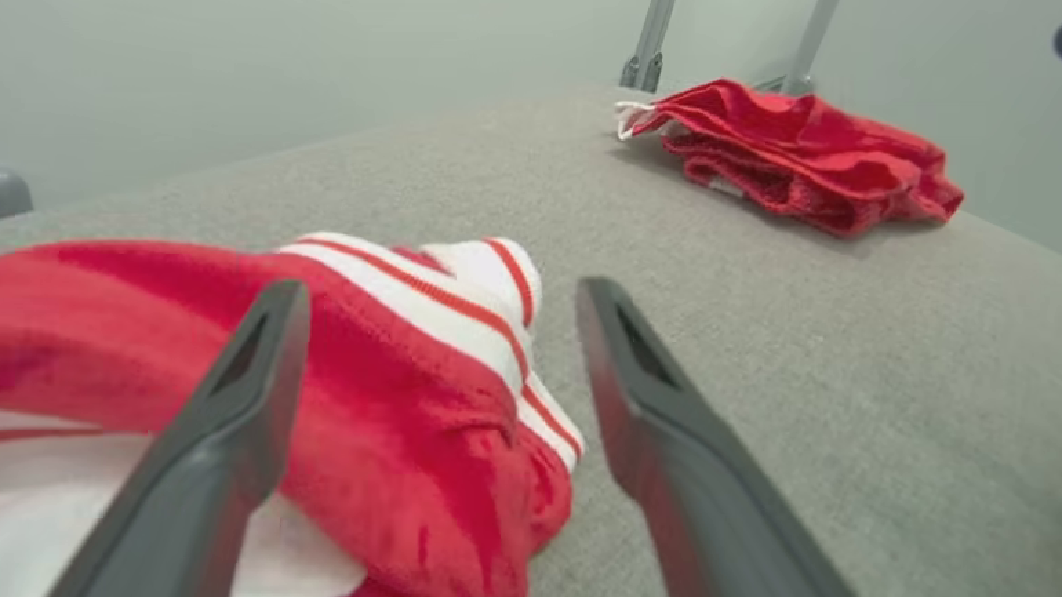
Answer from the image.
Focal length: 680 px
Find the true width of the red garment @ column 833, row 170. Approximately 0.062 m
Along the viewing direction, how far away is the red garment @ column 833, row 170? Approximately 0.344 m
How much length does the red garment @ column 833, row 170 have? Approximately 0.185 m
